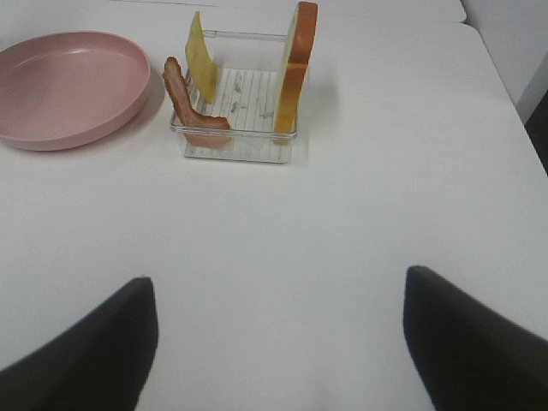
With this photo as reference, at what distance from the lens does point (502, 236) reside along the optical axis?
16.62 inches

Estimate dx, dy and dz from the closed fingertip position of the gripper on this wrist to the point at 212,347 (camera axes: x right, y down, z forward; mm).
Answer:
(-49, 95, 224)

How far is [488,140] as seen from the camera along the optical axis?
50.9cm

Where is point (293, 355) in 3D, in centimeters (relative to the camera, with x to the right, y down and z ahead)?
(1.5, 13.2, 34.2)

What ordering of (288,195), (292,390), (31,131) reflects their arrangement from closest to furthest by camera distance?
(292,390) → (288,195) → (31,131)

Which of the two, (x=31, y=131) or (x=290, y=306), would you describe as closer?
(x=290, y=306)

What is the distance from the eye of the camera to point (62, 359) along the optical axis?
7.8cm

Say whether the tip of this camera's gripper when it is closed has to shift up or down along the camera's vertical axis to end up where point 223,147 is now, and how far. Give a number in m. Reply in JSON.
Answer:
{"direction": "up", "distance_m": 0.077}

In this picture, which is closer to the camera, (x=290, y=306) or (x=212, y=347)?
(x=212, y=347)

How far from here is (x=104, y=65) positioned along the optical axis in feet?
1.87

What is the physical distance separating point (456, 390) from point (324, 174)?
37.9 cm

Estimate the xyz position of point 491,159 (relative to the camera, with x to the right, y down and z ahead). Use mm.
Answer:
(246, -34, 489)

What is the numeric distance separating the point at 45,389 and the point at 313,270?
0.33m

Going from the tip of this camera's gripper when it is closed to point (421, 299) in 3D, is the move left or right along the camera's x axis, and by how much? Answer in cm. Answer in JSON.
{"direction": "right", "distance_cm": 3.7}

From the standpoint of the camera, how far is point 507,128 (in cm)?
52.4

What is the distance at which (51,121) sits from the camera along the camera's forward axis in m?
0.50

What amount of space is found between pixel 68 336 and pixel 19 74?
56.8 cm

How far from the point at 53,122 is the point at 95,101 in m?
0.05

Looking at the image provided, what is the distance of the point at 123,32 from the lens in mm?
627

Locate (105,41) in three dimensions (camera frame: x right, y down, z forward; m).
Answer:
(-0.224, -0.197, 0.575)

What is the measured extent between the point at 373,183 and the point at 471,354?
1.258ft

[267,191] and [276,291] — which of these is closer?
[276,291]

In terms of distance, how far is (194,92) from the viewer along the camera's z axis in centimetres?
51.0

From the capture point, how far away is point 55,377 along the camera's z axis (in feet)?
0.23

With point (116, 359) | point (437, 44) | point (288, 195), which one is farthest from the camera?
point (437, 44)

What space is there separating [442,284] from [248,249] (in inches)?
12.07

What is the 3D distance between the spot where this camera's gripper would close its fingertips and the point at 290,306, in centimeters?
25.7
